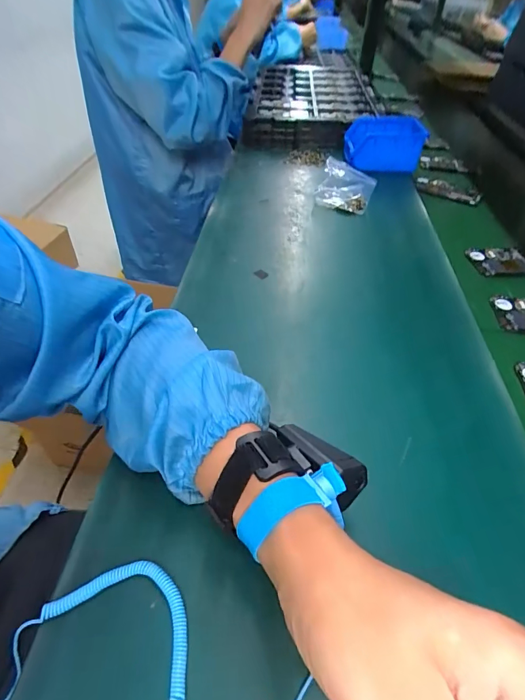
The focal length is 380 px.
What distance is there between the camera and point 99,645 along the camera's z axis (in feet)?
0.770

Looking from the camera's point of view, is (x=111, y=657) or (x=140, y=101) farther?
(x=140, y=101)

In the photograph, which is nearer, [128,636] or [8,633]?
[128,636]

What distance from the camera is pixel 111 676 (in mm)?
226

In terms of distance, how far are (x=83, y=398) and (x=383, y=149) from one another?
2.297 feet

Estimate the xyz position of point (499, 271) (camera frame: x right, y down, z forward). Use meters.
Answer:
(0.334, -0.110, 0.541)

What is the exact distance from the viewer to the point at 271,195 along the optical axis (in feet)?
2.209

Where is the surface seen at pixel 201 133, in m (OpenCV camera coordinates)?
(-0.126, -0.446, 0.793)

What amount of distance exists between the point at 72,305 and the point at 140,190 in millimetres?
784

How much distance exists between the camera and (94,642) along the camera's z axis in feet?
0.772

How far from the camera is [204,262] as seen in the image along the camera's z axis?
0.537 m

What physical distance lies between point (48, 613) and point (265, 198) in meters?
0.619

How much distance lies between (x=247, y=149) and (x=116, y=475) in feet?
2.471

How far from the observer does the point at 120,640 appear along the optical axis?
0.237 m

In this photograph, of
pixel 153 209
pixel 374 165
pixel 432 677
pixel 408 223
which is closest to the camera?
pixel 432 677

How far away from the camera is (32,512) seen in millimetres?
431

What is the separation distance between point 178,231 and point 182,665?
97.6 cm

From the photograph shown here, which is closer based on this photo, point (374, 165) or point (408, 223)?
point (408, 223)

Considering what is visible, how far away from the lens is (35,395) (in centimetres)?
28.1

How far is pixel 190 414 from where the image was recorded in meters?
0.252

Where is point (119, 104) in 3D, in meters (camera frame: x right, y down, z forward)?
(-0.306, -0.526, 0.823)

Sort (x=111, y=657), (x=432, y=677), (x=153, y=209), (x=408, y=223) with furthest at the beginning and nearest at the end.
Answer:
(x=153, y=209), (x=408, y=223), (x=111, y=657), (x=432, y=677)

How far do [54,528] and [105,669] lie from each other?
24.0 cm
